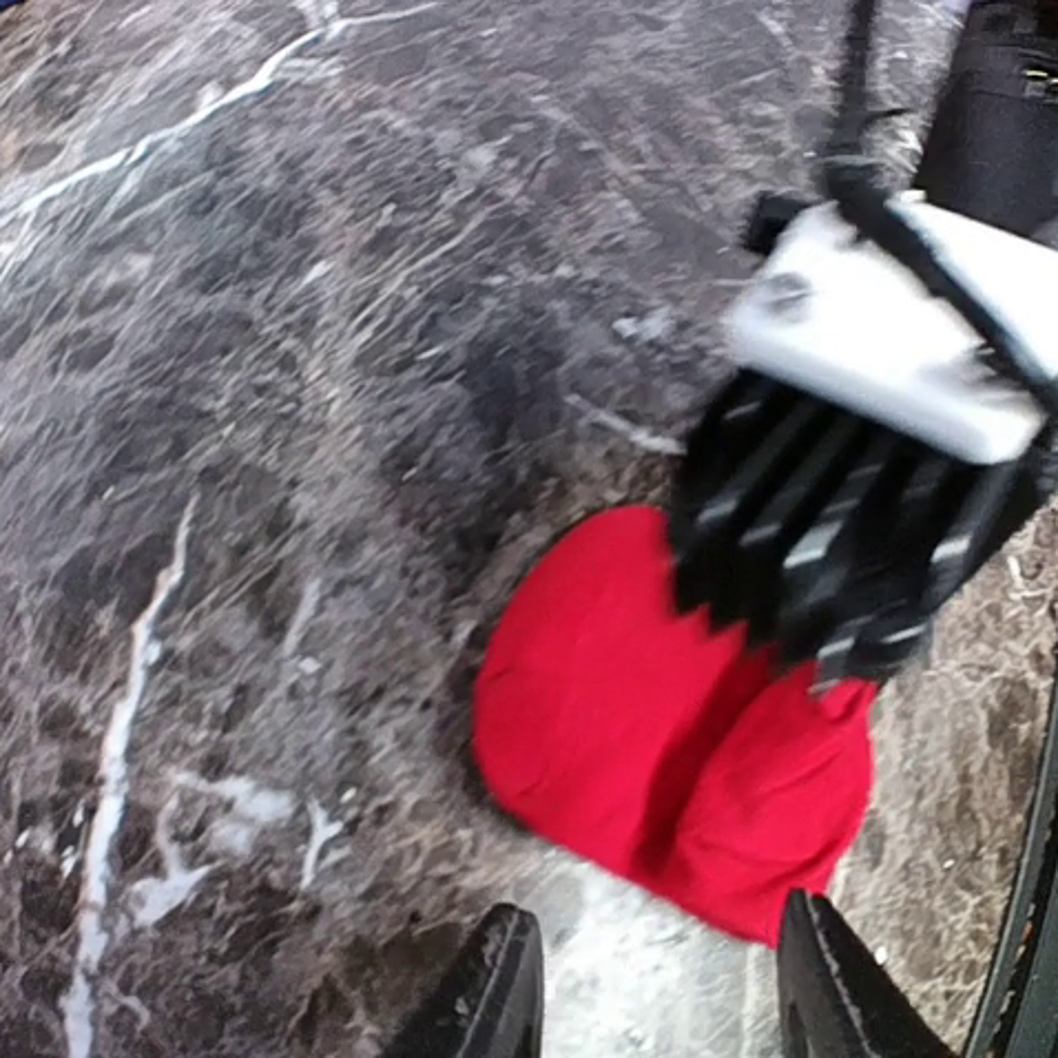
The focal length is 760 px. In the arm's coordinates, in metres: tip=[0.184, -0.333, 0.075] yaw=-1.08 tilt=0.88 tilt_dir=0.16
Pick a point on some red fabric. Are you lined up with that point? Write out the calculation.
Red fabric: pixel (645, 742)
Spot straight below the gripper: (539, 892)
Gap right in the picture ≈ 0.021 m
Gap up in the picture ≈ 0.033 m
Picture right, in the arm's axes = (cos(yaw), sin(yaw)) = (cos(-1.08), sin(-1.08)) = (0.471, -0.882)
Picture up, in the arm's axes = (-sin(yaw), cos(yaw)) = (0.882, 0.471)
Move = gap right * picture right + gap up * picture up = 0.021 * (0.471, -0.882) + 0.033 * (0.882, 0.471) = (0.039, -0.003) m
Target = tip + move = (0.184, -0.333) + (0.039, -0.003) = (0.223, -0.336) m
Length of the move = sqrt(0.039^2 + (-0.003)^2) = 0.039 m
Lined up (within 0.02 m)? 0.039 >= 0.02, so no
